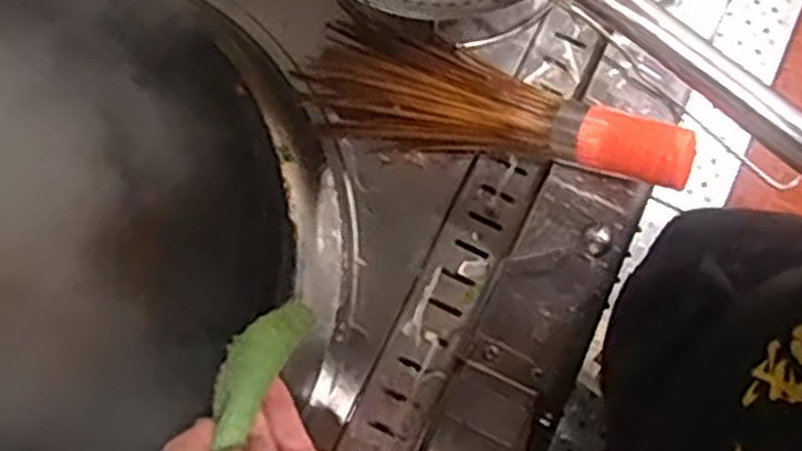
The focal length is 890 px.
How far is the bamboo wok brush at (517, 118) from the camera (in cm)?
67.1
